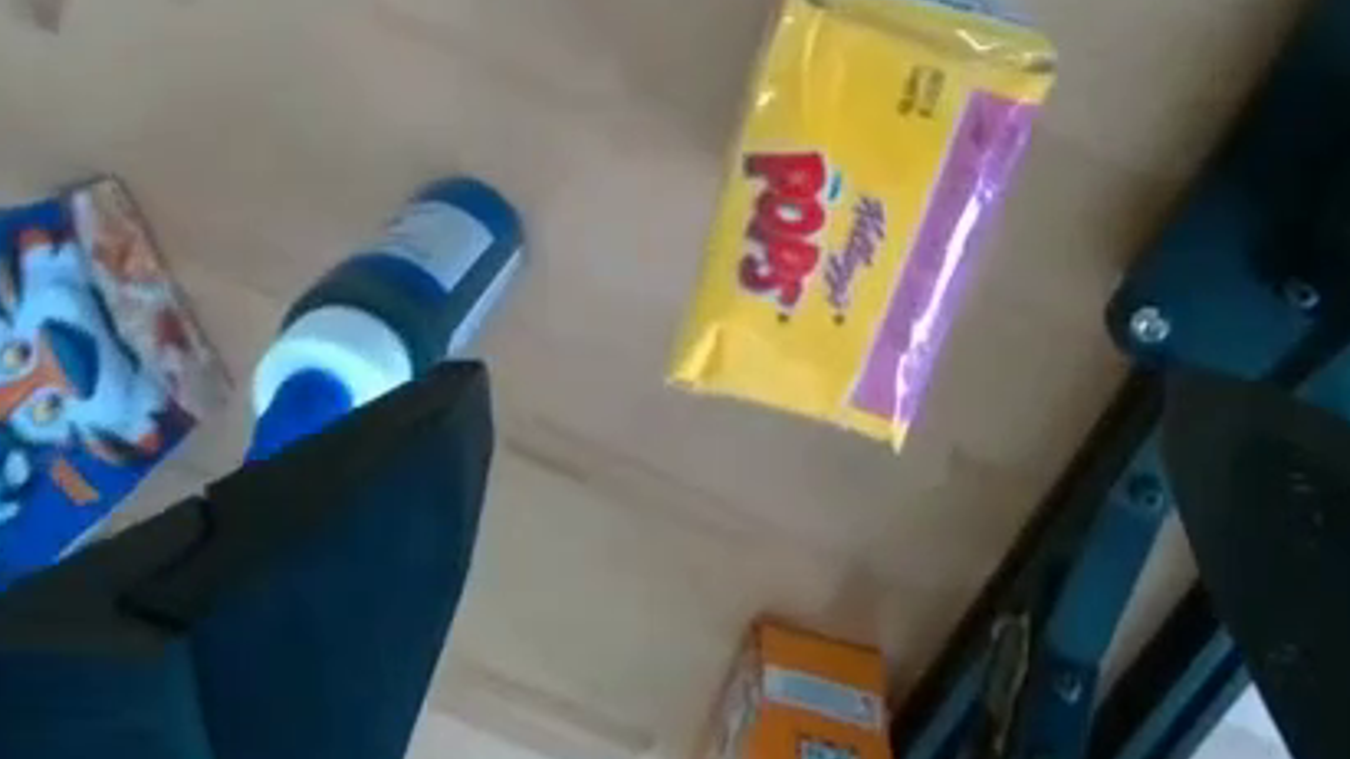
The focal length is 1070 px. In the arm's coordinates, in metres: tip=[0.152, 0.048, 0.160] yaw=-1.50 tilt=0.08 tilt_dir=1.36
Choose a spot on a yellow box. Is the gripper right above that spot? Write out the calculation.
Yellow box: pixel (865, 185)
Going straight down, the gripper lands at: (836, 242)
Error right in the picture ~ 0.004 m
Error up in the picture ~ 0.009 m
Picture right, in the arm's axes = (cos(yaw), sin(yaw)) = (cos(-1.50), sin(-1.50)) = (0.071, -0.997)
Picture up, in the arm's axes = (-sin(yaw), cos(yaw)) = (0.997, 0.071)
Move = error right * picture right + error up * picture up = 0.004 * (0.071, -0.997) + 0.009 * (0.997, 0.071) = (0.009, -0.003) m
Target = tip + move = (0.152, 0.048) + (0.009, -0.003) = (0.161, 0.045) m
Distance to move = sqrt(0.009**2 + (-0.003)**2) = 0.009 m
Lined up (within 0.02 m)? 0.009 < 0.02, so yes
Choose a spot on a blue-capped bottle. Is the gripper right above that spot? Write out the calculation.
Blue-capped bottle: pixel (379, 317)
Going straight down, the gripper lands at: (836, 242)
Error right in the picture ~ -0.091 m
Error up in the picture ~ -0.035 m
Picture right, in the arm's axes = (cos(yaw), sin(yaw)) = (cos(-1.50), sin(-1.50)) = (0.071, -0.997)
Picture up, in the arm's axes = (-sin(yaw), cos(yaw)) = (0.997, 0.071)
Move = error right * picture right + error up * picture up = -0.091 * (0.071, -0.997) + (-0.035) * (0.997, 0.071) = (-0.041, 0.088) m
Target = tip + move = (0.152, 0.048) + (-0.041, 0.088) = (0.111, 0.136) m
Distance to move = sqrt((-0.041)**2 + 0.088**2) = 0.097 m
Lined up (within 0.02 m)? 0.097 >= 0.02, so no
